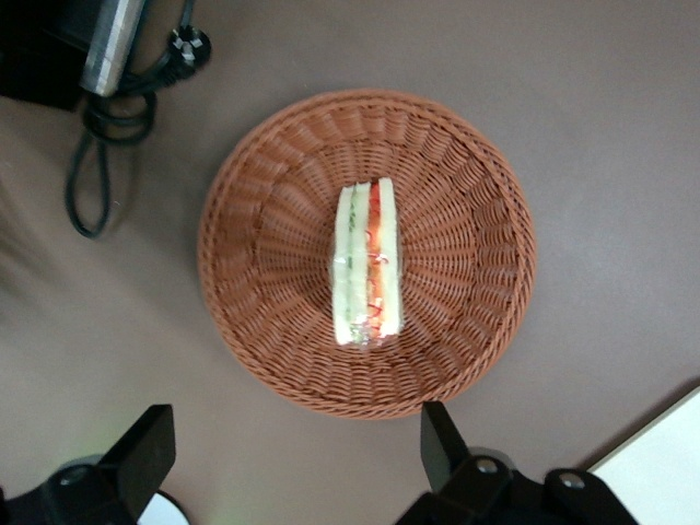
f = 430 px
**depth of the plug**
36.5 centimeters or so.

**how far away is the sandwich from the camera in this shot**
32.8 centimeters, roughly.

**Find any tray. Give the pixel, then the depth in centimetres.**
(667,466), 44.3 centimeters

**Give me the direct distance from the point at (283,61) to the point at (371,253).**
Roughly 20.3 centimeters.

